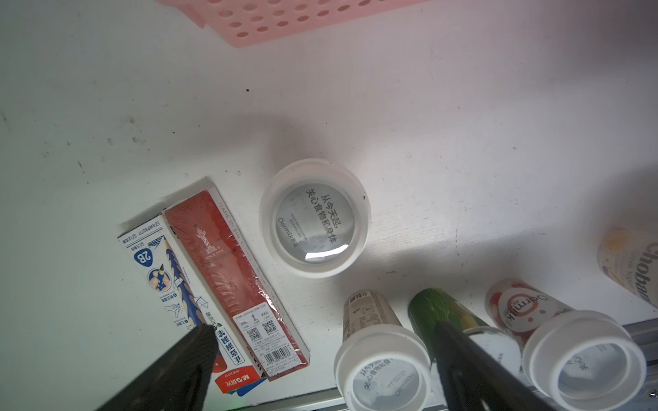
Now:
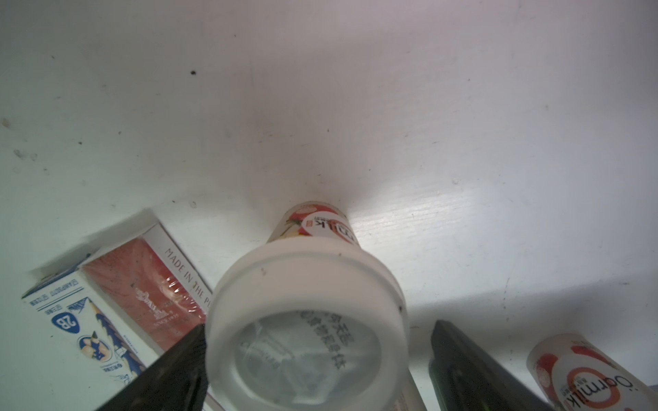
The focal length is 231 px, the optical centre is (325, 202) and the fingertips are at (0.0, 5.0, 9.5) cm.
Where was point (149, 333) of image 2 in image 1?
[199, 267]
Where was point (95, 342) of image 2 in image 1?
[161, 274]
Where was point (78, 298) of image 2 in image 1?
[157, 236]
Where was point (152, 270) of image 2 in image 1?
[210, 214]
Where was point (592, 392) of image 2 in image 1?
[521, 307]
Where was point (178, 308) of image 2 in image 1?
[223, 245]
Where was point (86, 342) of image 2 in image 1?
[155, 274]
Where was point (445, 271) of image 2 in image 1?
[410, 223]
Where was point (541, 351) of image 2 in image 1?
[492, 292]
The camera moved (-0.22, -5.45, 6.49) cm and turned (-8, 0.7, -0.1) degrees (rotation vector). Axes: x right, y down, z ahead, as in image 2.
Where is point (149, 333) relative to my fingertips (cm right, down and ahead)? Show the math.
Match in image 1: (199, 267)
Lens distortion: small
With the camera's turn undone = (199, 267) rotated by (8, -0.7, 0.1) degrees = (199, 233)
Disparity in y = 233 - 333 = -100 px
Pixels from centre = 233 - 202 = 31 px
Depth = (focal length * move down - pixels from centre * move ahead) / disparity = (231 * (-5.45) - 31 * 6.49) / (-100) = (-1258.95 - 201.19) / (-100) = -1460.14 / (-100) = 14.6 cm
Right of the camera ≈ -11.1 cm
Down from the camera ≈ 7.8 cm
Offset = (right, down, depth) - fingertips = (-11.1, 7.8, 14.6) - (0.0, 5.0, 9.5) = (-11.1, 2.8, 5.1) cm
Would the fingertips close on that exact spot? no
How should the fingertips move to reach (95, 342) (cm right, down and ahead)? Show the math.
Match in image 1: (161, 274)
Lens distortion: small
With the camera's turn undone = (161, 274) rotated by (8, -0.7, 0.1) degrees = (162, 240)
Disparity in y = 240 - 342 = -102 px
Pixels from centre = 240 - 202 = 38 px
Depth = (focal length * move down - pixels from centre * move ahead) / disparity = (231 * (-5.45) - 38 * 6.49) / (-102) = (-1258.95 - 246.62) / (-102) = -1505.57 / (-102) = 14.8 cm
Right of the camera ≈ -14.8 cm
Down from the camera ≈ 8.4 cm
Offset = (right, down, depth) - fingertips = (-14.8, 8.4, 14.8) - (0.0, 5.0, 9.5) = (-14.8, 3.4, 5.3) cm
Would the fingertips close on that exact spot? no
